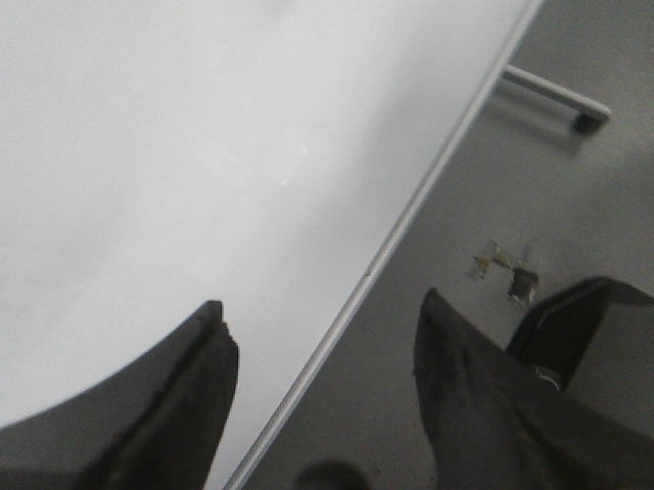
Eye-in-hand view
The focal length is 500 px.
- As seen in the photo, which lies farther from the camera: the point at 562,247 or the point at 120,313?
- The point at 562,247.
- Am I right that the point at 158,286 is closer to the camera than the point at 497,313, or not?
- Yes.
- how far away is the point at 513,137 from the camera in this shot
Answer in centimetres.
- About 120.0 cm from the camera.
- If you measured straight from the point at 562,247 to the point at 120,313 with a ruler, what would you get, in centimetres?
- 101.9 cm
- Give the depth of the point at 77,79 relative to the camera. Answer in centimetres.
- Its depth is about 26.8 cm.
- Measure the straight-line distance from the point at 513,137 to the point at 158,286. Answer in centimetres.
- Just about 105.9 cm.
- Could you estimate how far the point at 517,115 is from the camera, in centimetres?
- About 121.4 cm from the camera.
